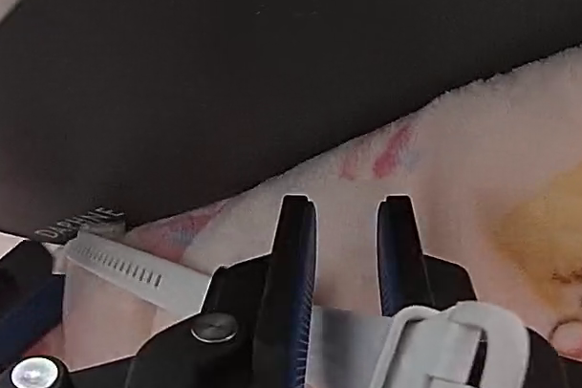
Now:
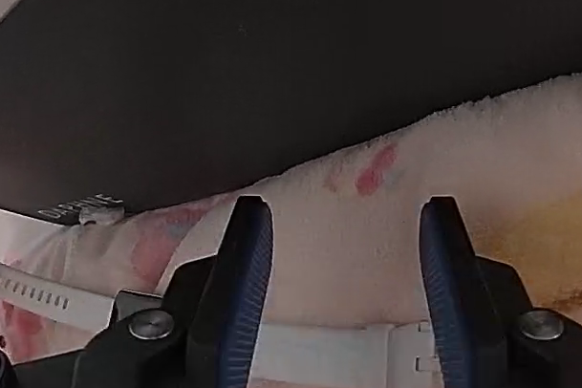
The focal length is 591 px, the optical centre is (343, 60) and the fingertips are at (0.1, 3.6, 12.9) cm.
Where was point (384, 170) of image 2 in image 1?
[401, 151]
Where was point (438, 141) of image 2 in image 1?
[453, 118]
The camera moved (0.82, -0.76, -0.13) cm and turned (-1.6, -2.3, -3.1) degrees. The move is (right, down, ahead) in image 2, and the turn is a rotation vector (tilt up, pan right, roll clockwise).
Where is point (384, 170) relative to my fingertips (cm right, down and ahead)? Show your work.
Match in image 1: (401, 151)
Lens distortion: small
With the camera's turn undone = (401, 151) rotated by (1.6, 2.3, 3.1) degrees = (420, 138)
Disparity in x = 420 - 384 = 36 px
Pixels from centre = 420 - 343 = 77 px
Depth = (focal length * move right - pixels from centre * move ahead) / disparity = (591 * 0.82 - 77 * (-0.13)) / 36 = (484.62 - (-10.01)) / 36 = 494.63 / 36 = 13.7 cm
Right of the camera = (x - centre x) * depth / focal length = (384 - 343) * 13.7 / 591 = 1.0 cm
Down from the camera = (y - centre y) * depth / focal length = (170 - 60) * 13.7 / 591 = 2.5 cm
From the fingertips = (right, down, depth) - fingertips = (1.0, 2.5, 13.7) - (0.1, 3.6, 12.9) = (0.9, -1.1, 0.8) cm
Between the fingers? maybe
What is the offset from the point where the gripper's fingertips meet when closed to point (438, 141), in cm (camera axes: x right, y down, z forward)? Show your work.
Match in image 1: (453, 118)
Lens distortion: small
With the camera's turn undone = (453, 118) rotated by (1.6, 2.3, 3.1) degrees = (475, 108)
Disparity in x = 475 - 438 = 37 px
Pixels from centre = 475 - 343 = 132 px
Depth = (focal length * move right - pixels from centre * move ahead) / disparity = (591 * 0.82 - 132 * (-0.13)) / 37 = (484.62 - (-17.16)) / 37 = 501.78 / 37 = 13.6 cm
Right of the camera = (x - centre x) * depth / focal length = (438 - 343) * 13.6 / 591 = 2.2 cm
Down from the camera = (y - centre y) * depth / focal length = (141 - 60) * 13.6 / 591 = 1.9 cm
From the fingertips = (right, down, depth) - fingertips = (2.2, 1.9, 13.6) - (0.1, 3.6, 12.9) = (2.1, -1.7, 0.7) cm
Between the fingers? maybe
